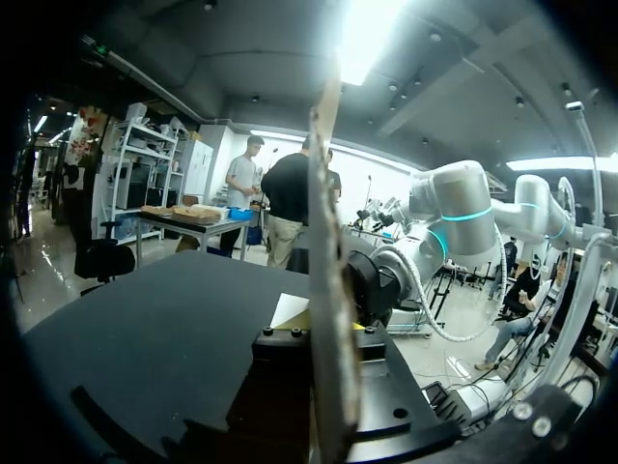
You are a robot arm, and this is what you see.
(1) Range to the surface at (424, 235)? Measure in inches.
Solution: 14.0
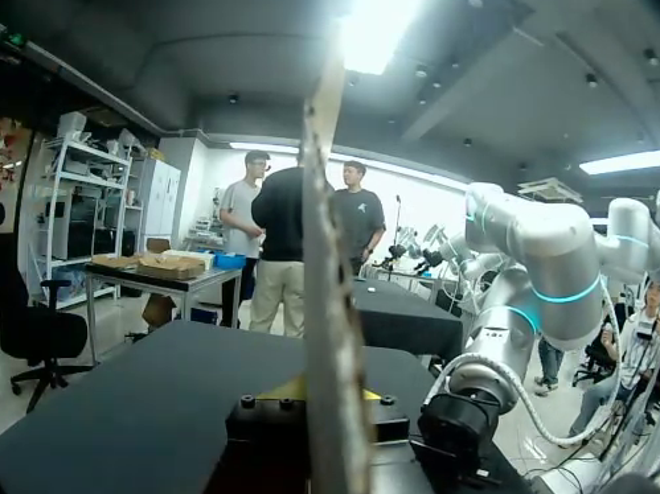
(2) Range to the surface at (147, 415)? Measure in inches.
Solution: 11.0
